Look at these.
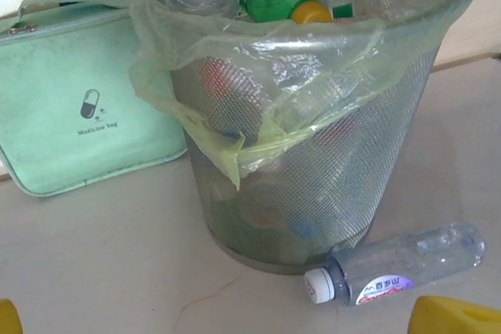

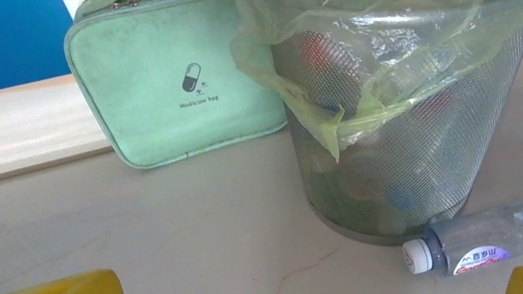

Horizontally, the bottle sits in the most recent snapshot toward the right.
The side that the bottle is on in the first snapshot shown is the right.
